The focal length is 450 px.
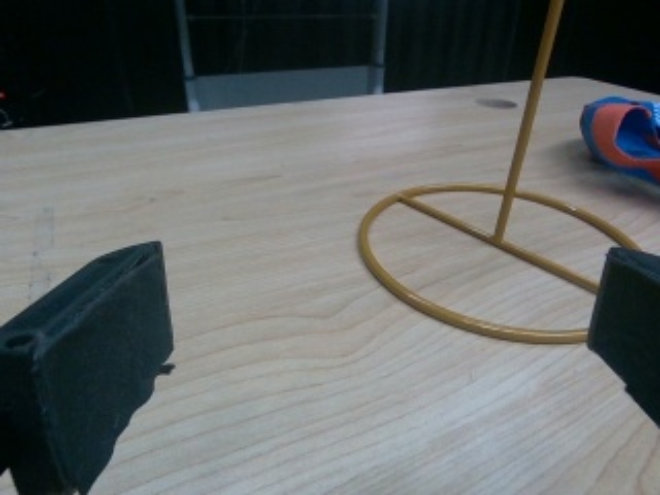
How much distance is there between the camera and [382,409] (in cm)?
15.9

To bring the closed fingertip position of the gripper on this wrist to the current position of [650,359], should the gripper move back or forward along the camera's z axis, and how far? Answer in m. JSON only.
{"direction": "back", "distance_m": 0.037}

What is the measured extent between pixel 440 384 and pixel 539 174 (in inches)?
9.76

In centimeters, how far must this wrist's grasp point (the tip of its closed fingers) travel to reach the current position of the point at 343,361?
7.7

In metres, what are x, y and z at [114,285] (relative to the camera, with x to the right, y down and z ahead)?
(-0.036, 0.006, 0.075)

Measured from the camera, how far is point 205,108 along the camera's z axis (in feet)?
5.53

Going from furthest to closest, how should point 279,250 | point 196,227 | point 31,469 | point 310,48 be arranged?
1. point 310,48
2. point 196,227
3. point 279,250
4. point 31,469

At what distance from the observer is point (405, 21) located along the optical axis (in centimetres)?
219.9

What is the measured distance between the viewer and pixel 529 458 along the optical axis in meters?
0.14

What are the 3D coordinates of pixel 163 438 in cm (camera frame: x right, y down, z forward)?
(-5.5, 6.3, 14.7)

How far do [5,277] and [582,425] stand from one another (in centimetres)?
26.4

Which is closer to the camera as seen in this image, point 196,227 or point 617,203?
point 196,227

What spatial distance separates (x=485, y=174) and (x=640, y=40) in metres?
1.35

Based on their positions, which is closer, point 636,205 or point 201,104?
point 636,205

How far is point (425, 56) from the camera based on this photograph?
2.35 m

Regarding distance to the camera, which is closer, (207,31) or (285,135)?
(285,135)

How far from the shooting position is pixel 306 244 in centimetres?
25.5

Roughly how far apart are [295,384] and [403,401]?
40mm

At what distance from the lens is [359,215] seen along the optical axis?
0.28 m

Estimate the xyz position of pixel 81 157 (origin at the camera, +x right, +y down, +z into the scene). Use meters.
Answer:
(-0.203, -0.073, 0.365)

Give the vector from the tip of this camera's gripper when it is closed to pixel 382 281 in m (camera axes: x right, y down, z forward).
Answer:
(0.014, 0.010, 0.110)

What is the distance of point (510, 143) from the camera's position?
16.36 inches

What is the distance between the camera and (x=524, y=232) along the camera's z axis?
0.27 m

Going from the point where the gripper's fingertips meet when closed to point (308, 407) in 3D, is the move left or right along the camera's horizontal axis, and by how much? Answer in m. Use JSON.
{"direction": "left", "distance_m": 0.020}

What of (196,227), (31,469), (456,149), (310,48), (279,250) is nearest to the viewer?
(31,469)

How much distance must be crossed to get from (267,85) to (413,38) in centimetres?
96.4

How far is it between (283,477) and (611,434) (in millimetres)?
112
